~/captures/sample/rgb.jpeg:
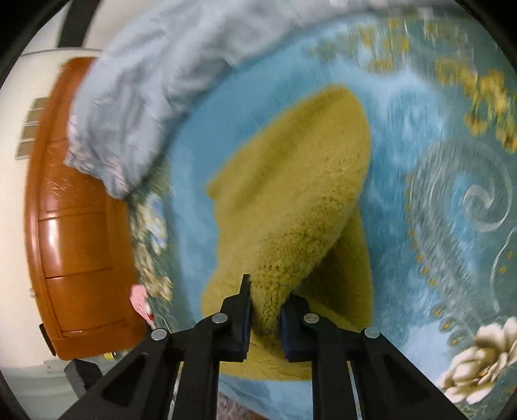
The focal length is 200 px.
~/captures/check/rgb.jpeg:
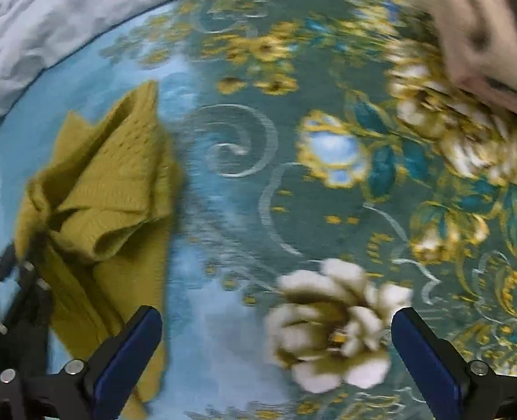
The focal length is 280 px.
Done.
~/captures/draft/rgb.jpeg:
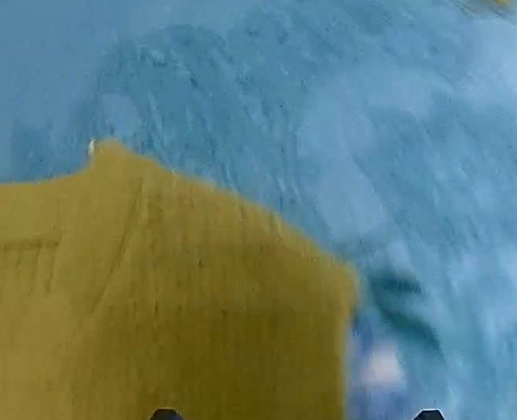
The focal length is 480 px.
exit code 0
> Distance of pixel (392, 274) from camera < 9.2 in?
Yes.
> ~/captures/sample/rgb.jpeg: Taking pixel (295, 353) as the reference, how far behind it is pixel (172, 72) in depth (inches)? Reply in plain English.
Along the optical axis, pixel (172, 72) lies beyond pixel (295, 353) by 9.0 in.
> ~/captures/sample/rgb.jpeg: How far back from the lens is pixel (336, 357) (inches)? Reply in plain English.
The distance between the lens and pixel (336, 357) is 2.0 in.
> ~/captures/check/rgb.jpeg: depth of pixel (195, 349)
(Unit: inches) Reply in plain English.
Pixel (195, 349) has a depth from the camera of 10.5 in.
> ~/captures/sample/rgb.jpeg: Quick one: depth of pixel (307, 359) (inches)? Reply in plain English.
Along the camera's viewing axis, pixel (307, 359) is 2.4 in out.
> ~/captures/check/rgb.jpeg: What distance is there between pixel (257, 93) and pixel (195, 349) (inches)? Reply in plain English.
A straight line from pixel (257, 93) to pixel (195, 349) would be 11.5 in long.
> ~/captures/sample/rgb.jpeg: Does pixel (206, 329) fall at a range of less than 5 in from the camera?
Yes.
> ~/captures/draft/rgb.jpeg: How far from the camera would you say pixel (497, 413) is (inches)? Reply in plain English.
From the lens, pixel (497, 413) is about 5.9 in away.
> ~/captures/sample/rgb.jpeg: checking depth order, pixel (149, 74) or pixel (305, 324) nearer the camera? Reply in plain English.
Comparing how far pixel (149, 74) and pixel (305, 324) are from the camera, the nearer is pixel (305, 324).
